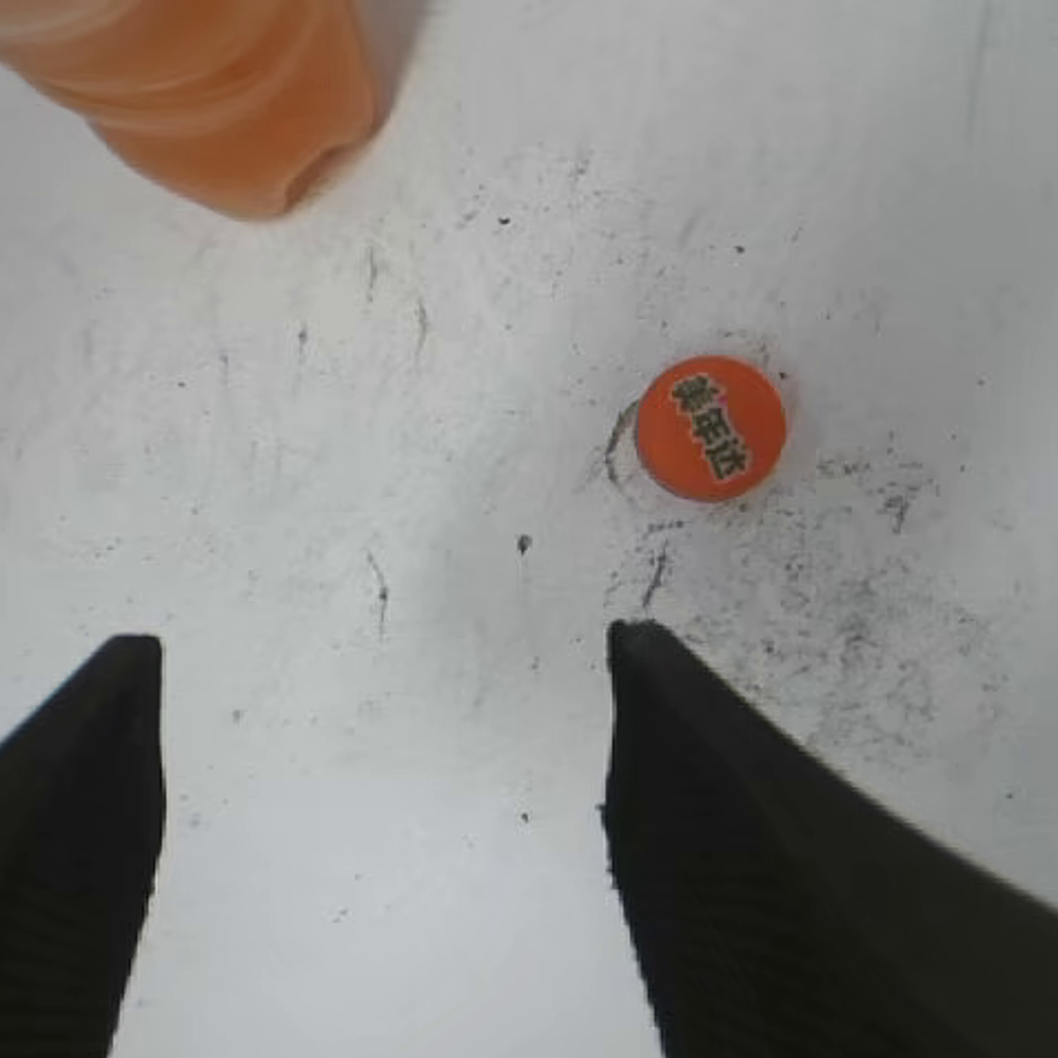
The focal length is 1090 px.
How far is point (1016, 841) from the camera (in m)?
0.214
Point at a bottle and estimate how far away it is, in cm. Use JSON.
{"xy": [225, 98], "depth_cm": 17.0}
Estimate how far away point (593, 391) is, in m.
0.235
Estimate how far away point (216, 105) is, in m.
0.170
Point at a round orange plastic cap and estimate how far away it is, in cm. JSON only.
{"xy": [713, 426], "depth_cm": 21.6}
